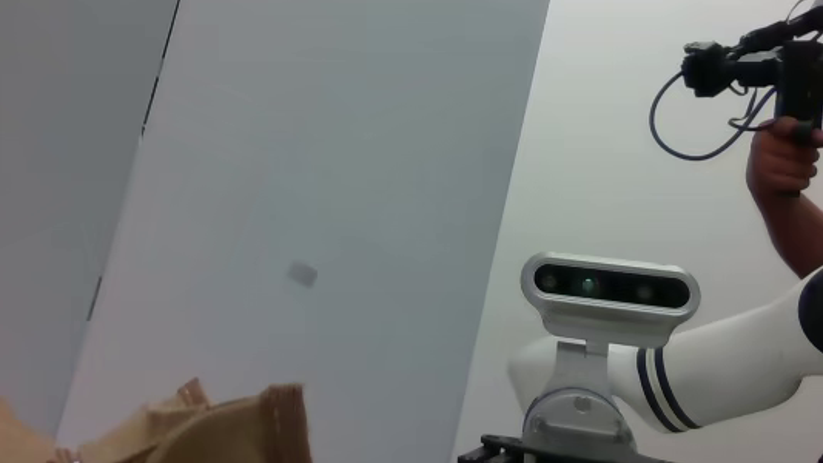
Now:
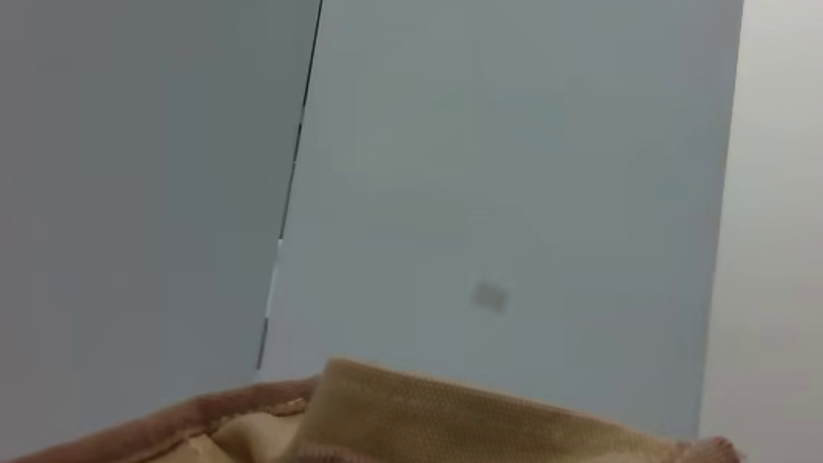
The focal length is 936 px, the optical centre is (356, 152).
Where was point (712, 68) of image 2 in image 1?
[508, 98]
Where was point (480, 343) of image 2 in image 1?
[287, 313]
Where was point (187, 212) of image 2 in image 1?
[30, 175]
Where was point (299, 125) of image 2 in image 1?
[147, 108]
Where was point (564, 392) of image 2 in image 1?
[354, 360]
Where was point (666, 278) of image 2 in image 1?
[450, 271]
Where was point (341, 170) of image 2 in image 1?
[181, 152]
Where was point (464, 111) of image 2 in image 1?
[296, 111]
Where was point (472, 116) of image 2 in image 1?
[302, 116]
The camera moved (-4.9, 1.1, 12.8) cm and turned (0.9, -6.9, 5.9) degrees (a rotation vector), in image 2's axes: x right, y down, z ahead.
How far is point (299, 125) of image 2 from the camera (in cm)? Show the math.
In image 1: (147, 108)
Lens distortion: small
Corrected for the turn = (147, 108) rotated by (-0.9, 6.9, -5.9) degrees = (260, 139)
Parallax in x = 260 − 299 = -39 px
Pixels from centre = 260 − 356 = -96 px
Depth = (focal length × move right − pixels from centre × move ahead) / parallax = (936 × (-4.9) − (-96) × 12.8) / (-39) = (-4586.4 − (-1228.8)) / (-39) = -3357.6 / (-39) = 86.1 cm
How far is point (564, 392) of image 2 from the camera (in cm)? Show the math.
In image 1: (354, 360)
Lens distortion: small
Corrected for the turn = (354, 360) rotated by (-0.9, 6.9, -5.9) degrees = (490, 371)
Parallax in x = 490 − 564 = -74 px
Pixels from centre = 490 − 356 = 134 px
Depth = (focal length × move right − pixels from centre × move ahead) / parallax = (936 × (-4.9) − 134 × 12.8) / (-74) = (-4586.4 − 1715.2) / (-74) = -6301.6 / (-74) = 85.2 cm
